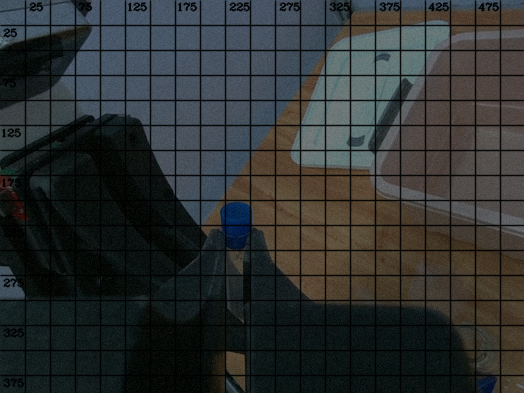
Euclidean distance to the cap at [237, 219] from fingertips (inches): 0.7
